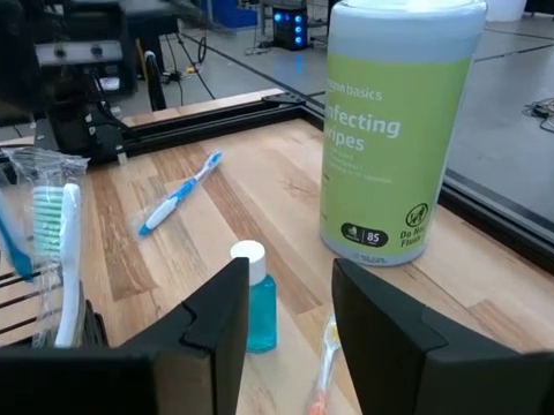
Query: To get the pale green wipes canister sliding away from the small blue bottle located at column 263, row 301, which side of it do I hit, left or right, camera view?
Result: Left
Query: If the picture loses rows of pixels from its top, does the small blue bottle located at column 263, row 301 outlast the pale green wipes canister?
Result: Yes
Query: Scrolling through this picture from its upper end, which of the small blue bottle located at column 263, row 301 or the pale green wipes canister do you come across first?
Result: The pale green wipes canister
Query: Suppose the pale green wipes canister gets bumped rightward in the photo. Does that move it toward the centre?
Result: No
